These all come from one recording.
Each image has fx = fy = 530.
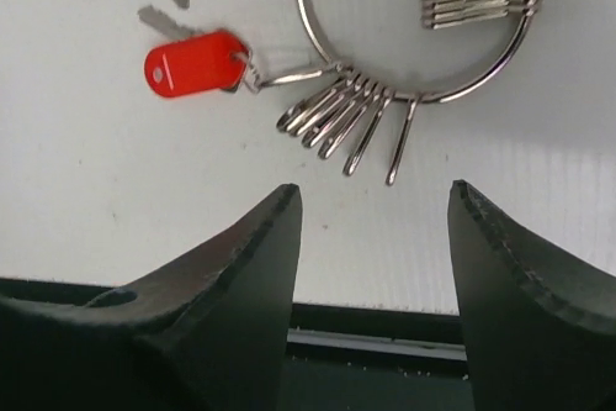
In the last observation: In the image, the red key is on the left.
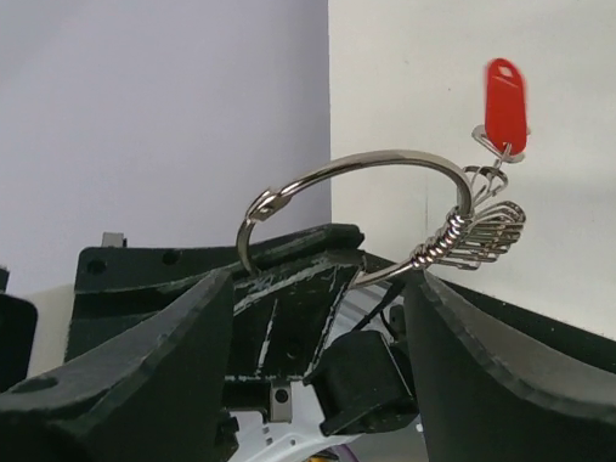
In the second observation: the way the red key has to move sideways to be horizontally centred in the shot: left.
